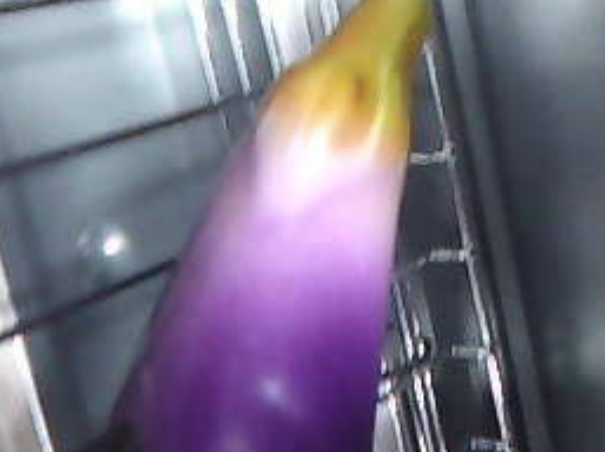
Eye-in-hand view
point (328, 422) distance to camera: 13 centimeters
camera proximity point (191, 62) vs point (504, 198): point (191, 62)
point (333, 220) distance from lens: 14 centimeters
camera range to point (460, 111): 29 centimeters
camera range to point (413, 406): 30 centimeters
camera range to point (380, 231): 14 centimeters
